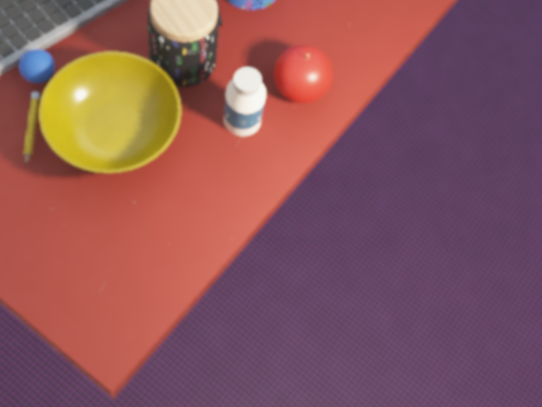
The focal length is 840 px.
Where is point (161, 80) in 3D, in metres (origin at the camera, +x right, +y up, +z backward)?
(-0.128, 0.144, -0.985)

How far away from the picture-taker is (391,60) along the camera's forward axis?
107.1 centimetres

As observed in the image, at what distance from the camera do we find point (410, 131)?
79.61 inches

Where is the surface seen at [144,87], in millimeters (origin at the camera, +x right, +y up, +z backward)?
(-149, 137, -1000)

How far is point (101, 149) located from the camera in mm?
978

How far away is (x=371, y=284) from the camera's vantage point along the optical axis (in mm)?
1858

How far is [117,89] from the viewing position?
1.005 metres

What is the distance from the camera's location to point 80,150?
3.177ft

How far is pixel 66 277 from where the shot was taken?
919 mm

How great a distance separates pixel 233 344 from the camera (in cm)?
177.7

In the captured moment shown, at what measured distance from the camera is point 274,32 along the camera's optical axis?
3.514 ft

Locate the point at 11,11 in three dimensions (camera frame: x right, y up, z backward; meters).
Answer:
(-0.315, 0.233, -1.025)

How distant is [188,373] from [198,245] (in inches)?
33.68
